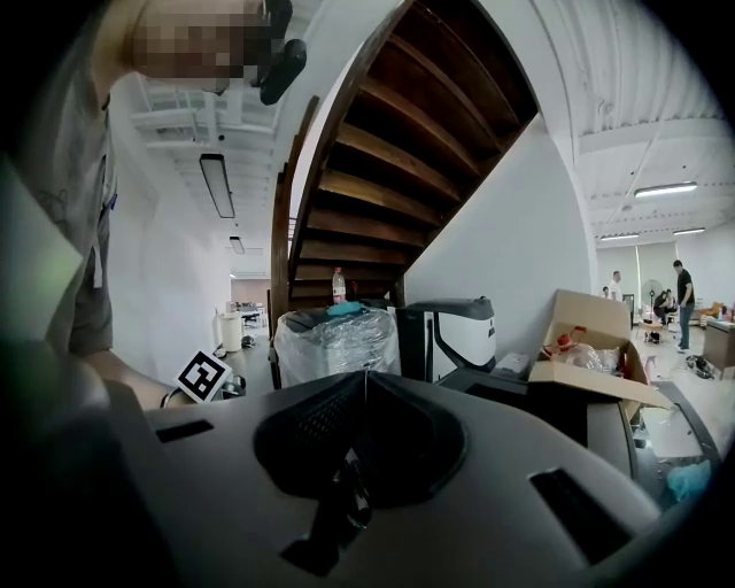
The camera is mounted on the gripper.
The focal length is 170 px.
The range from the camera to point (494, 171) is 1.0 m.
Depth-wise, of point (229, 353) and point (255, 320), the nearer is point (229, 353).
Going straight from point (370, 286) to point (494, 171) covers 1.6 m.
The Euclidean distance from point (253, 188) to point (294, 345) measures 2.2 m.
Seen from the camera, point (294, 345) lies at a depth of 0.7 m.
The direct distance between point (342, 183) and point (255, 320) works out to 6.0 m.
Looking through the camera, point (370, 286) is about 2.0 m away.
